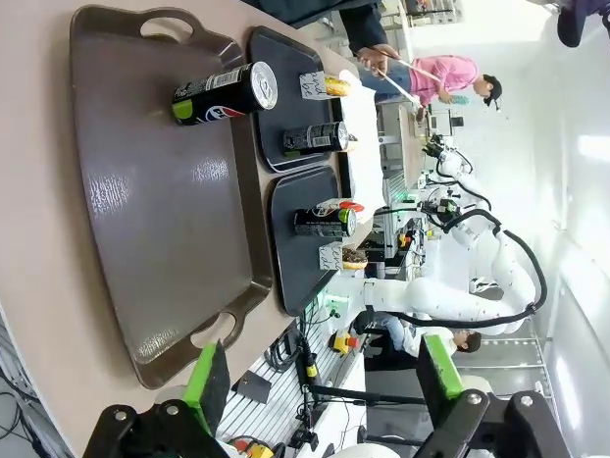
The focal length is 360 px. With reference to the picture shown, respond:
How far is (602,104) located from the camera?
7.219ft

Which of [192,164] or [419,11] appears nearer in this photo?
[192,164]

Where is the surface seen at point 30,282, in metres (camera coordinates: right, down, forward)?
(-0.225, 0.044, 0.228)

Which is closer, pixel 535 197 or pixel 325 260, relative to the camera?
pixel 325 260

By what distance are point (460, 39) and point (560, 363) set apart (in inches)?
154.90

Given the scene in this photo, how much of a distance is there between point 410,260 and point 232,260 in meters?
2.859

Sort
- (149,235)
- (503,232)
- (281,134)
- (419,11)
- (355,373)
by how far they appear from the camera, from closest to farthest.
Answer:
(149,235), (281,134), (503,232), (355,373), (419,11)

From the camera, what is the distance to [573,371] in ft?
8.481

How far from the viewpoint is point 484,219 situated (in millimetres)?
1240

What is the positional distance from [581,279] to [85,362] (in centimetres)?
382.3

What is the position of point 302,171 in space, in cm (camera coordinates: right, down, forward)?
(-0.5, -11.8, 71.7)

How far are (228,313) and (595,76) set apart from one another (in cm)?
359.1

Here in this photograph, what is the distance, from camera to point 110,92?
0.299 metres

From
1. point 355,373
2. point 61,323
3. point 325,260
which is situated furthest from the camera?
point 355,373

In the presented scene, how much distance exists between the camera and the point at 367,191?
1.054m

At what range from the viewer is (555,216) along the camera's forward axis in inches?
132.63

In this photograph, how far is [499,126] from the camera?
3.817m

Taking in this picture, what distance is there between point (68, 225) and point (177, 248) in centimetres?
14.7

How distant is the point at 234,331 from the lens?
44.9 cm

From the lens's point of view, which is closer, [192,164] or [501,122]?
[192,164]

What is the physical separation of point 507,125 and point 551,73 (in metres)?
0.903

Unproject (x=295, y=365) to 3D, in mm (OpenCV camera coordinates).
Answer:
(-29, 411, 1020)

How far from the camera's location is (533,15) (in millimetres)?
3009
